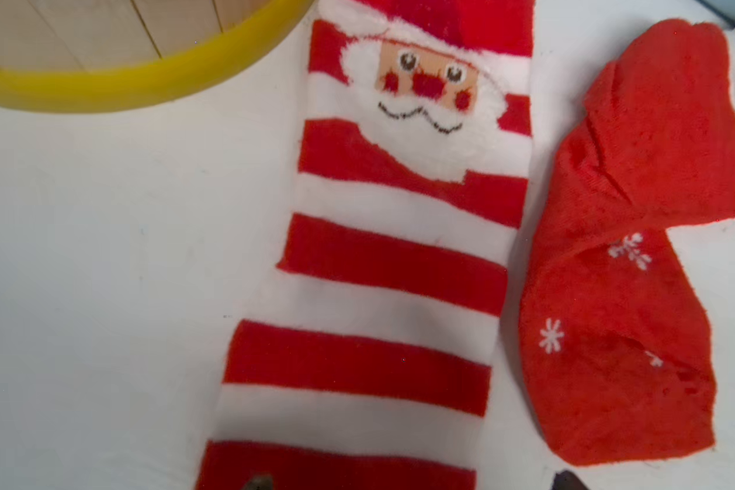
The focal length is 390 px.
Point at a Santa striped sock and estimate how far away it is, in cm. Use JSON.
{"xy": [395, 264], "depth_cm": 12.1}
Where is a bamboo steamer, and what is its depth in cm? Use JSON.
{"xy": [93, 16], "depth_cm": 8.7}
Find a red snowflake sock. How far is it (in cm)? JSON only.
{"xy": [627, 301], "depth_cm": 13.8}
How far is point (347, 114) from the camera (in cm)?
12.5
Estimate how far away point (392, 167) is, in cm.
12.5
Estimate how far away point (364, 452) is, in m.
0.11
